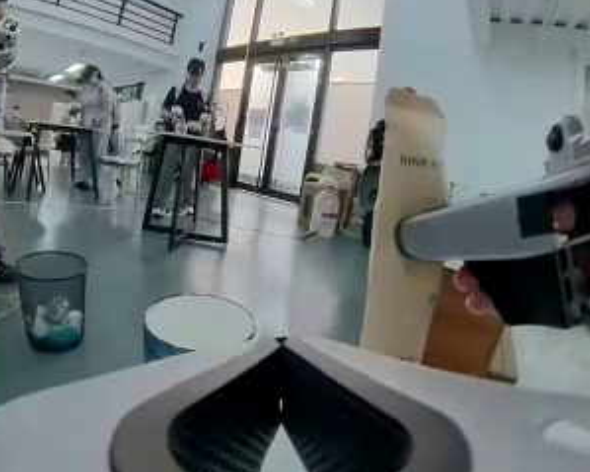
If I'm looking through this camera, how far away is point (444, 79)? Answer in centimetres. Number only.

286.2

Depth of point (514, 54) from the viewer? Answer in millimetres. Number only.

2401

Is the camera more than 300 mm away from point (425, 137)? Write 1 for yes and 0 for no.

0

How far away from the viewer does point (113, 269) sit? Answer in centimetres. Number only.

140.4

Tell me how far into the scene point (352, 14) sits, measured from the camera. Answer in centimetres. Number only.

363.7

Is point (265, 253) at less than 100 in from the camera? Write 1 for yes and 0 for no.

1

